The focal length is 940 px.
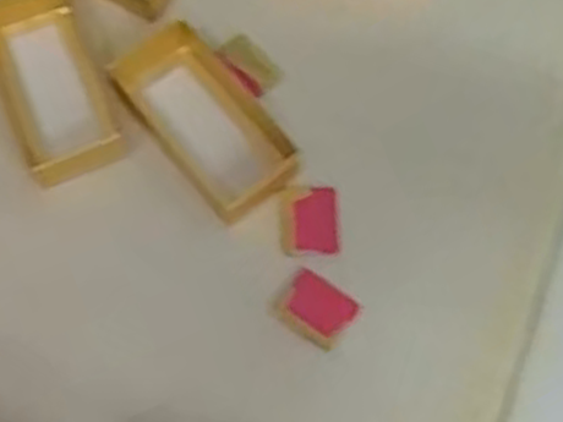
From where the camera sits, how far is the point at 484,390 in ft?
1.684

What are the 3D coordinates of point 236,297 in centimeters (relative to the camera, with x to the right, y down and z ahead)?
(-2.5, 4.9, 53.5)

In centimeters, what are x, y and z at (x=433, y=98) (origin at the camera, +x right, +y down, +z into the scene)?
(9.6, -7.1, 58.3)

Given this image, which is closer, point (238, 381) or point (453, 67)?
point (238, 381)

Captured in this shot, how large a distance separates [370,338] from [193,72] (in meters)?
0.190

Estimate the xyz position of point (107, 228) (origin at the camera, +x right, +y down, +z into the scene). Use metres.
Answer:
(-0.101, 0.010, 0.551)

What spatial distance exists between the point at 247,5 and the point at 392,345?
230mm

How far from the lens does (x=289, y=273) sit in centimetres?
53.8

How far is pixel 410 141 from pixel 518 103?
7.3cm

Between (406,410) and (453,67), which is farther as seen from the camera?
(453,67)

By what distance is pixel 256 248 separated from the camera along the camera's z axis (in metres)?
0.545

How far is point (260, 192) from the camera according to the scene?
1.729ft

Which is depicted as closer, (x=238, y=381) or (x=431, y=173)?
(x=238, y=381)

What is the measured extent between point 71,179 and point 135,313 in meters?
0.088

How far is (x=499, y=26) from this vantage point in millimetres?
596

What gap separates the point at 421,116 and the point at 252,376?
191mm

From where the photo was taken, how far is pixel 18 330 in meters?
0.533

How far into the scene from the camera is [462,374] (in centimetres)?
51.5

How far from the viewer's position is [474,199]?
56.2 cm

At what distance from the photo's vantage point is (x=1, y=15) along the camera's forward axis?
1.853ft

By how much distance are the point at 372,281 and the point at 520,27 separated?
0.198m
